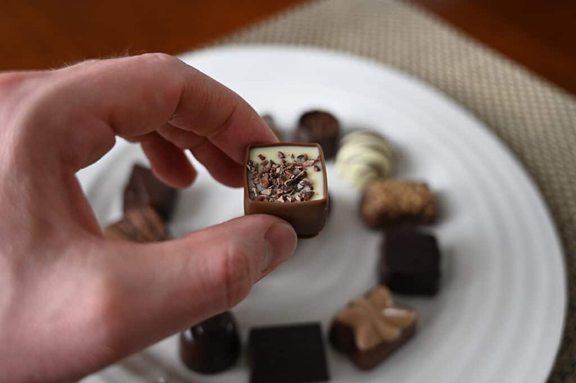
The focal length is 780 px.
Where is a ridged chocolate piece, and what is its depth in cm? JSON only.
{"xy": [372, 328], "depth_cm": 30.6}
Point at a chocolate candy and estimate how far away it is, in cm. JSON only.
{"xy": [288, 184], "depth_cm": 24.4}
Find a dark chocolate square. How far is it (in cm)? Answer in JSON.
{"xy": [410, 262], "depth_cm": 32.1}
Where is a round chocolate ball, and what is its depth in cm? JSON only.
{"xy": [211, 344], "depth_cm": 29.3}
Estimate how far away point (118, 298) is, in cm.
20.9
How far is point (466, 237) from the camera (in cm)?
34.3
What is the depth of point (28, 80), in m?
0.227
